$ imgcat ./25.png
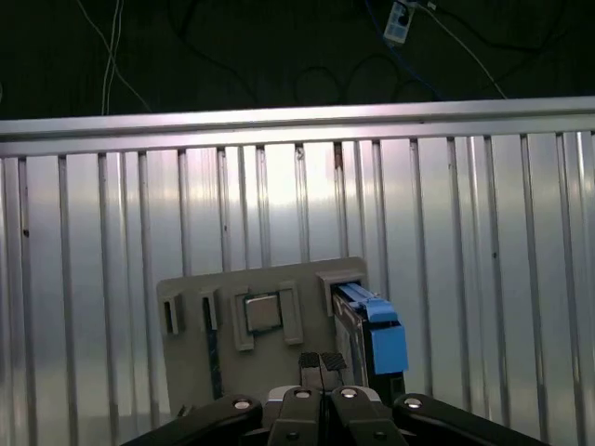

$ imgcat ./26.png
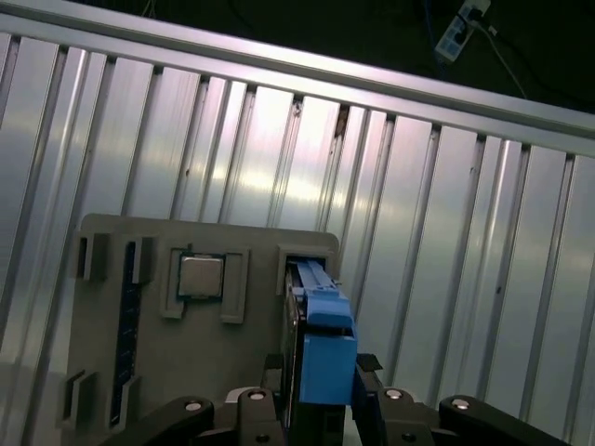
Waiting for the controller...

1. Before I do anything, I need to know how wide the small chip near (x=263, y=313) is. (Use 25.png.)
approx. 3.2 centimeters
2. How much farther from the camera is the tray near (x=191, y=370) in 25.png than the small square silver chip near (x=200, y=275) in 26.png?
7.5 centimeters
